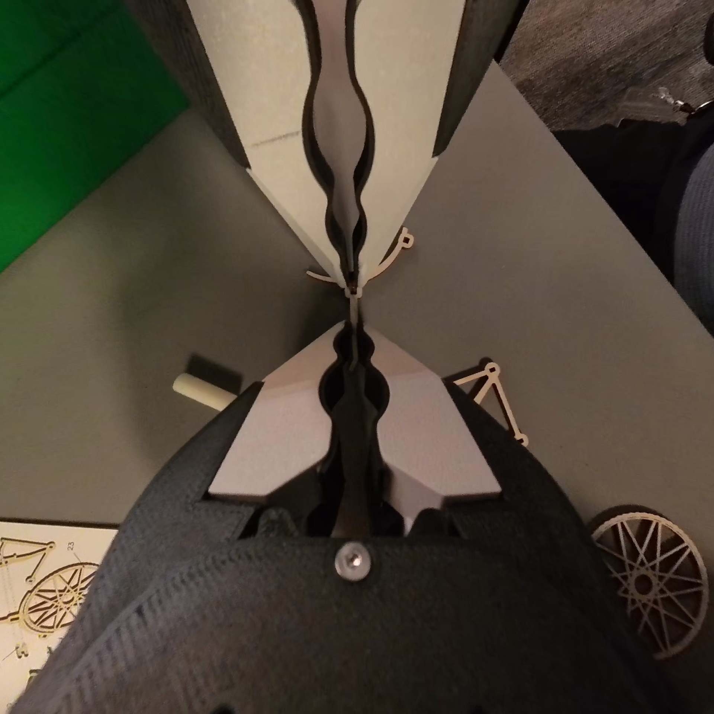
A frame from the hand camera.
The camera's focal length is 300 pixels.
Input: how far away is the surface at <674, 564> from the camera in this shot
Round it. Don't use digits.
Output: Fifteen centimetres
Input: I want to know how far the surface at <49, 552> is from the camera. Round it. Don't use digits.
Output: Fourteen centimetres
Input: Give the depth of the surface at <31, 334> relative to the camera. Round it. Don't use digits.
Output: Fifteen centimetres
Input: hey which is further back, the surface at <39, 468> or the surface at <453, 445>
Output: The surface at <39, 468>
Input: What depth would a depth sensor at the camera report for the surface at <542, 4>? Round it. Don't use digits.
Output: Ninety-nine centimetres
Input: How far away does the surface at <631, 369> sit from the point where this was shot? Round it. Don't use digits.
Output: Sixteen centimetres
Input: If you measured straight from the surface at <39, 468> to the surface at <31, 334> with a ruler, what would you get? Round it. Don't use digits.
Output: Six centimetres
